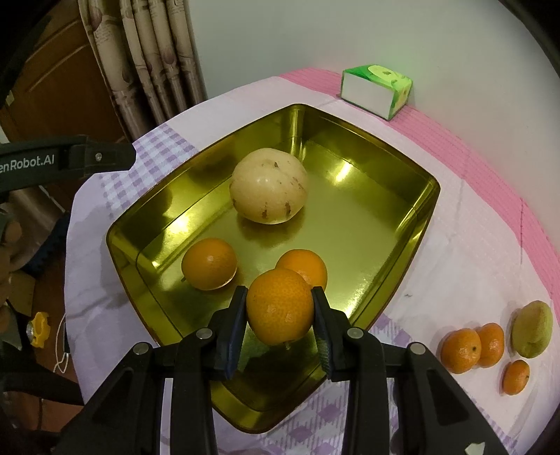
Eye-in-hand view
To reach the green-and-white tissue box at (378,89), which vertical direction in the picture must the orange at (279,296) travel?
up
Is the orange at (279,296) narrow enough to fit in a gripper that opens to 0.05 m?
yes
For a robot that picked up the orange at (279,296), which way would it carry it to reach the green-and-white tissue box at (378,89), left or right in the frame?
right
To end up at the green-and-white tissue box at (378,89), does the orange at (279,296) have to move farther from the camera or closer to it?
farther
